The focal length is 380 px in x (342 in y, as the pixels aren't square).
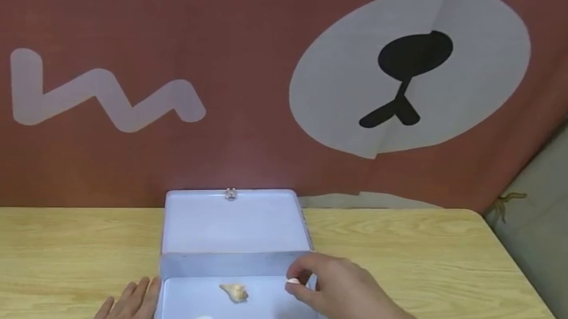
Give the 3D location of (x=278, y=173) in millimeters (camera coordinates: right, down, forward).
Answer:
(-11, 29, 707)

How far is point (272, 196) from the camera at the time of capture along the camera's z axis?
720 mm

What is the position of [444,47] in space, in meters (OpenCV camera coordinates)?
(0.211, -0.165, 0.588)

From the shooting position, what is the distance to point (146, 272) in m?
0.590

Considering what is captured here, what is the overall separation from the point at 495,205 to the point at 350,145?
1.168 feet

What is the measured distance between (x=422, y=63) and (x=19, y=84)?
57.1 centimetres

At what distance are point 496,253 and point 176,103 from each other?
2.088 feet

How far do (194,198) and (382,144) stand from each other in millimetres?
345

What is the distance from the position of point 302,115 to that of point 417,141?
0.679 feet

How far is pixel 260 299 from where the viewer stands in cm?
57.2

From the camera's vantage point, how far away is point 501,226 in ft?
2.638

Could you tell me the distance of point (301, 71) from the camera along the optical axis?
571mm

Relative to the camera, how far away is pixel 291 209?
27.24 inches

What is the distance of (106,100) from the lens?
0.536 metres

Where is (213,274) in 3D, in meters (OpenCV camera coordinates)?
(-0.111, 0.204, 0.580)

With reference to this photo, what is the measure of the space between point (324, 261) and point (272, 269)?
0.175 meters

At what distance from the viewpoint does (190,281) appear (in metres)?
0.576

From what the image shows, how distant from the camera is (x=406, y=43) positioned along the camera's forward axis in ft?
1.865
